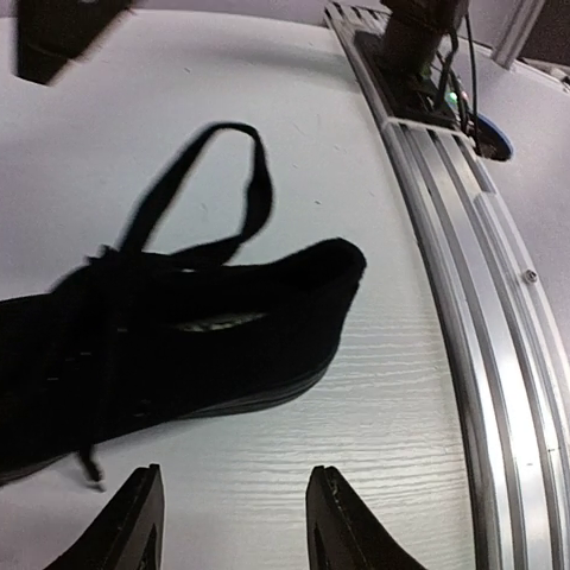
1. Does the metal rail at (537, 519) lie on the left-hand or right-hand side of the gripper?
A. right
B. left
A
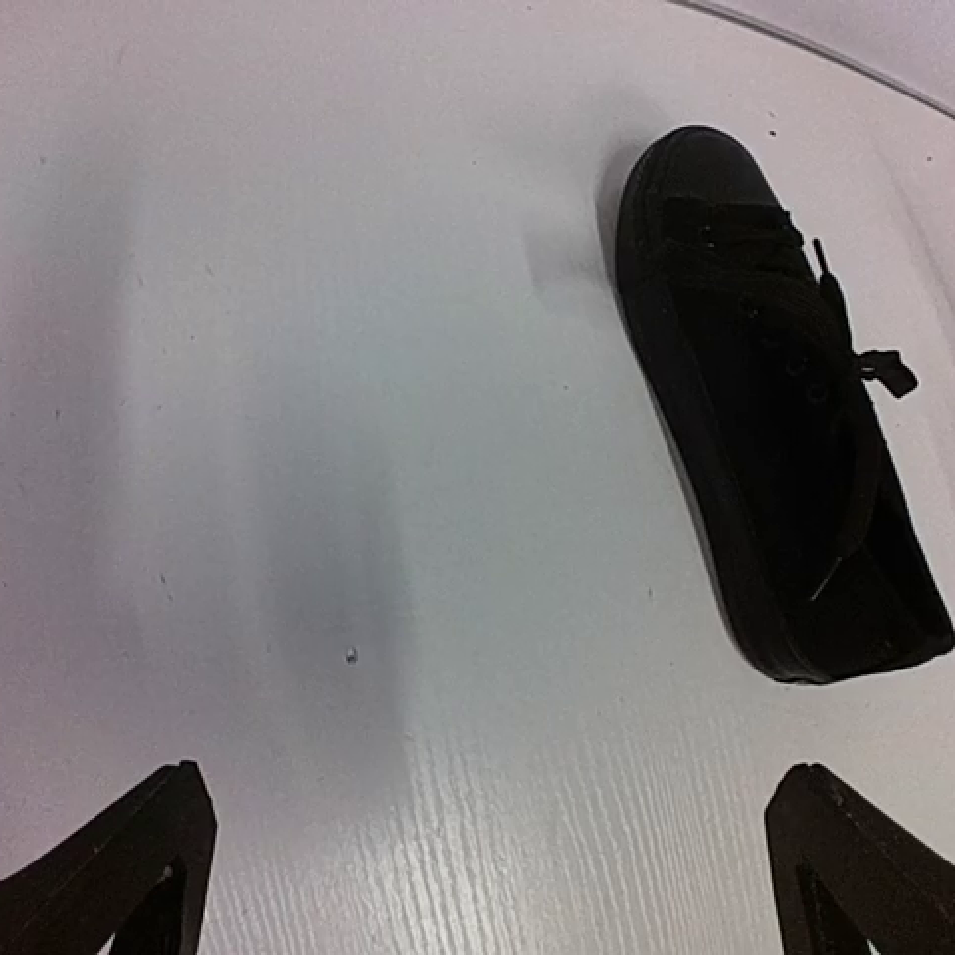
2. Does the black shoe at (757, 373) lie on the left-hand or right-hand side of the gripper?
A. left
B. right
B
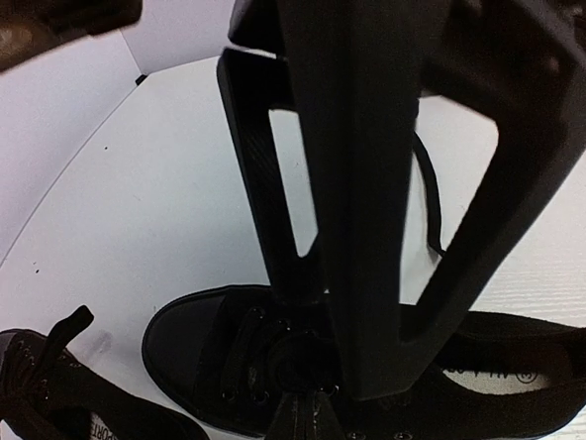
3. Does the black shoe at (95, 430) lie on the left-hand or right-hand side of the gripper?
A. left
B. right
A
